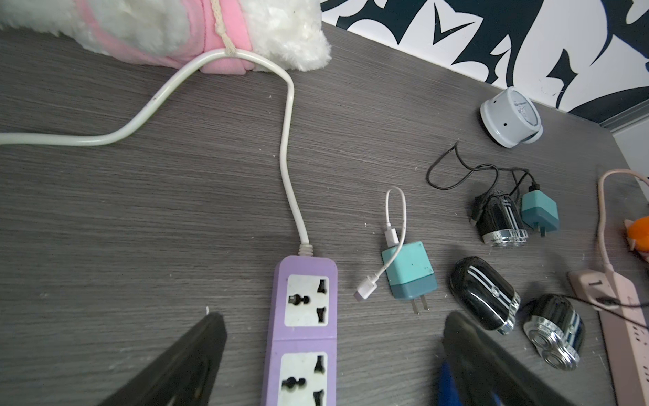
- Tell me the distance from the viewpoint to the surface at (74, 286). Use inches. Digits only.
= 6.5
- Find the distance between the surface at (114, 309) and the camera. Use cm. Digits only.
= 16.6
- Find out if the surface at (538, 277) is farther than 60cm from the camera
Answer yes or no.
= No.
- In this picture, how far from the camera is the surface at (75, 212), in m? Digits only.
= 0.176
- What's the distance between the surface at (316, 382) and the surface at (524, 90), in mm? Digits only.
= 681
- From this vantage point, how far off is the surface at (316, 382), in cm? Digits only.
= 16.4
